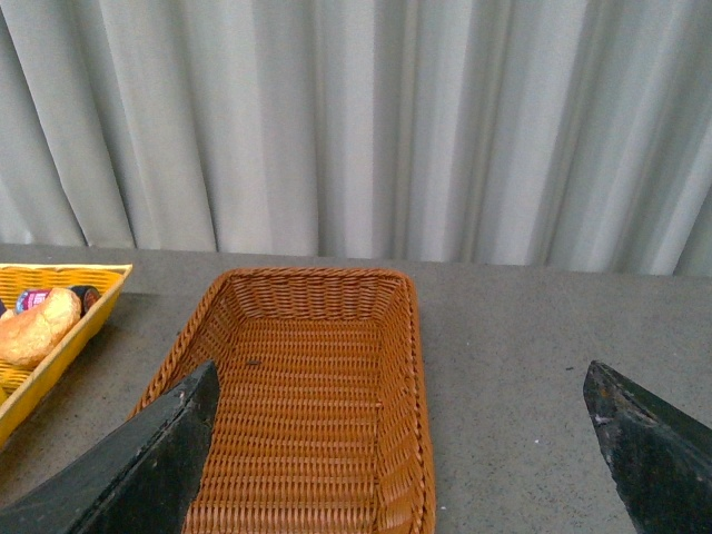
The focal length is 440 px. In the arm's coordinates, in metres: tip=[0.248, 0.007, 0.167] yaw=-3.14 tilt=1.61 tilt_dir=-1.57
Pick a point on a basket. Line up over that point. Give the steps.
Basket: pixel (319, 447)
Where the gripper would land: below the picture
Gap right in the picture ≈ -0.049 m
Gap up in the picture ≈ 0.198 m
Picture right, in the arm's axes = (cos(yaw), sin(yaw)) = (cos(-3.14), sin(-3.14)) = (-1.000, -0.002)
Picture up, in the arm's axes = (-sin(yaw), cos(yaw)) = (0.002, -1.000)
Move = gap right * picture right + gap up * picture up = -0.049 * (-1.000, -0.002) + 0.198 * (0.002, -1.000) = (0.049, -0.198) m
Target = tip + move = (0.248, 0.007) + (0.049, -0.198) = (0.297, -0.191) m
Distance to move = sqrt(0.049^2 + (-0.198)^2) = 0.204 m
Lined up to begin with (within 0.02 m)? 0.204 >= 0.02, so no
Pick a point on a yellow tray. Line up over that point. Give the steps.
Yellow tray: pixel (26, 386)
Where the gripper would land: below the picture
Gap right in the picture ≈ -0.319 m
Gap up in the picture ≈ 0.230 m
Picture right, in the arm's axes = (cos(yaw), sin(yaw)) = (cos(-3.14), sin(-3.14)) = (-1.000, -0.002)
Picture up, in the arm's axes = (-sin(yaw), cos(yaw)) = (0.002, -1.000)
Move = gap right * picture right + gap up * picture up = -0.319 * (-1.000, -0.002) + 0.230 * (0.002, -1.000) = (0.319, -0.229) m
Target = tip + move = (0.248, 0.007) + (0.319, -0.229) = (0.567, -0.222) m
Distance to move = sqrt(0.319^2 + (-0.229)^2) = 0.393 m
Lined up to begin with (within 0.02 m)? 0.393 >= 0.02, so no
